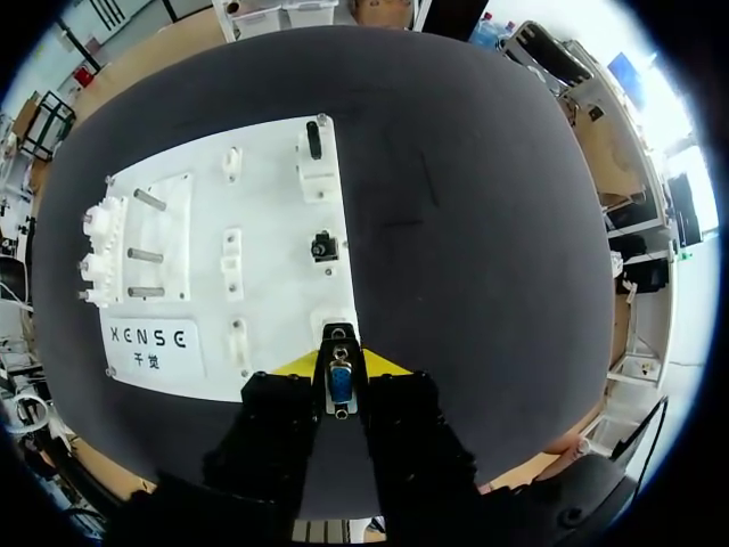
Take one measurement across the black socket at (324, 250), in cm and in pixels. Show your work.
Physical size ≈ 2.2 cm
Opposite edges: (324, 230), (324, 261)
Apparent size = 261 - 230 = 31 px
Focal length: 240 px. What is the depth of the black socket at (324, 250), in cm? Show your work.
Distance from the camera = focal length * physical size / apparent size = 240 * 2.2 / 31 = 17.0 cm
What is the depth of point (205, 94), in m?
0.20
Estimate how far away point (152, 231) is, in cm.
17.0
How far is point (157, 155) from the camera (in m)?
0.18
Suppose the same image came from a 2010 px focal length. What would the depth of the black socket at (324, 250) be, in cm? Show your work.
Distance from the camera = focal length * physical size / apparent size = 2010 * 2.2 / 31 = 142.6 cm
